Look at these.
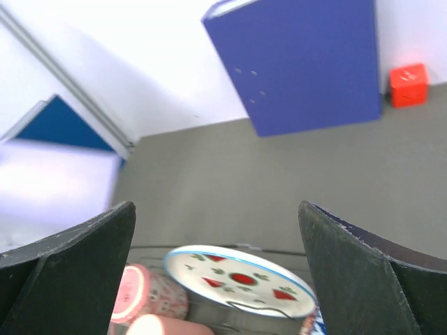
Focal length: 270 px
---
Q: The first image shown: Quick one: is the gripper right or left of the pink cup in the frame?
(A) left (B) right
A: B
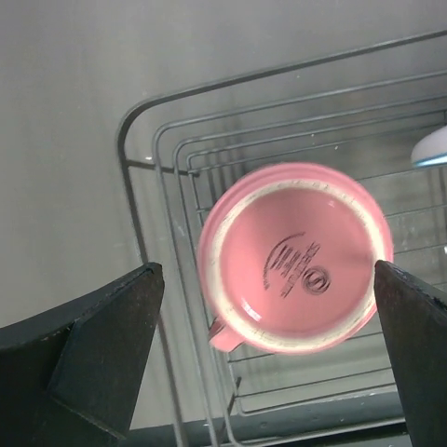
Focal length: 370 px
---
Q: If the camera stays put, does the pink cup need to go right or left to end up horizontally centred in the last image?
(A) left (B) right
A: A
